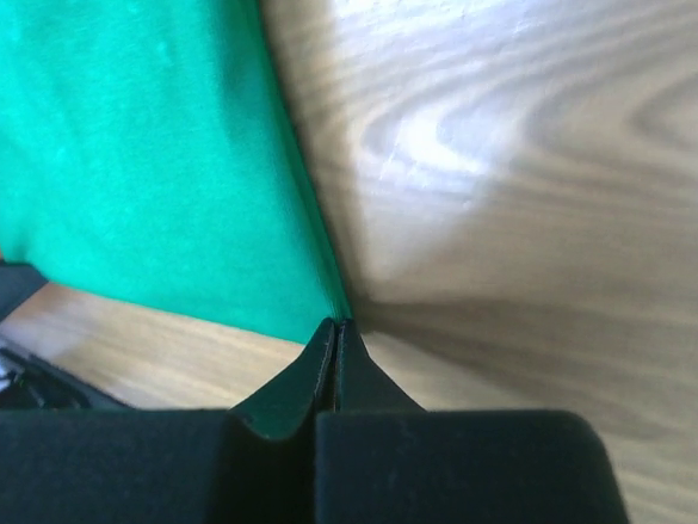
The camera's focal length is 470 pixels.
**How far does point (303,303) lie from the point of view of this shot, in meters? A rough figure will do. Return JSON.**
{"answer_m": 0.15}

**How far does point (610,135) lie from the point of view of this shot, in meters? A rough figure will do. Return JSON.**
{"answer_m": 0.09}

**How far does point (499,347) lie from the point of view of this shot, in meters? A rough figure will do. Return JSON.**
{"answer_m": 0.13}

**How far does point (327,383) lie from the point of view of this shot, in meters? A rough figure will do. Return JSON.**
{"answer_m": 0.10}

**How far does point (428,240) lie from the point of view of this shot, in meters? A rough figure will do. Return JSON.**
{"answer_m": 0.13}

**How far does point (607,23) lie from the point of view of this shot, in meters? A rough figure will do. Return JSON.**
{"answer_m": 0.08}

